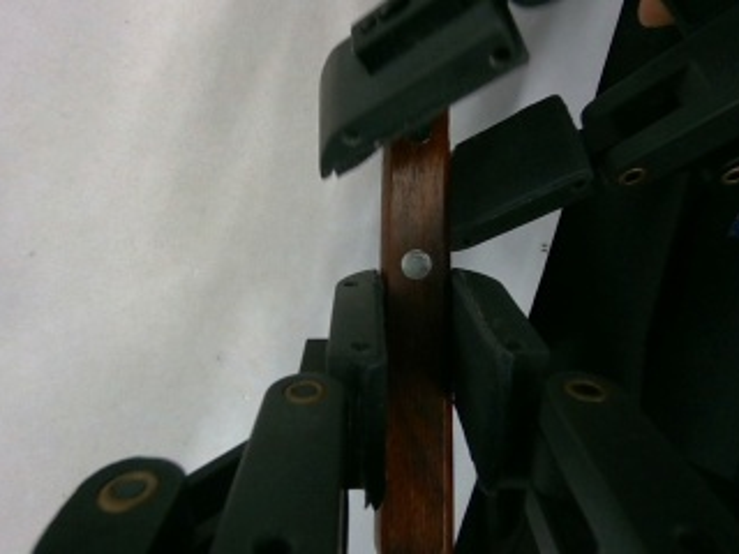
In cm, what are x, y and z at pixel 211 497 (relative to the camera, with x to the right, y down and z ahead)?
(-1.9, 2.7, 6.0)

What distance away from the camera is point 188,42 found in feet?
0.464

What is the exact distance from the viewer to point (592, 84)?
16.7 centimetres

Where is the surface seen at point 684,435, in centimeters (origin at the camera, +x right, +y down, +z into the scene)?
(13.6, 6.9, 21.4)

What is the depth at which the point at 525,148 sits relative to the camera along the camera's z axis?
4.41 inches

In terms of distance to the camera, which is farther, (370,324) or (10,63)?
(10,63)

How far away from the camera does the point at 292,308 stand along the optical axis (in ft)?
0.488

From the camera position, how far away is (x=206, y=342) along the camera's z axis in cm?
14.4

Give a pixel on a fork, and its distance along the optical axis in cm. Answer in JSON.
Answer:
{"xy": [416, 382], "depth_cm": 8.8}

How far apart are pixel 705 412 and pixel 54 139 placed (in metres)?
0.257

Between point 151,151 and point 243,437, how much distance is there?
8.6cm

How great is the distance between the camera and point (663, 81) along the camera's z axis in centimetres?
10.2

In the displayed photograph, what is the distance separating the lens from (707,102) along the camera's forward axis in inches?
3.74

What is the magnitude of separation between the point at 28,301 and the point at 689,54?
16.8cm

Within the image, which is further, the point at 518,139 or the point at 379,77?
the point at 518,139

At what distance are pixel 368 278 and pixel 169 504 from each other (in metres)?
0.052

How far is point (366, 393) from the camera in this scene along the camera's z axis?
2.67 inches
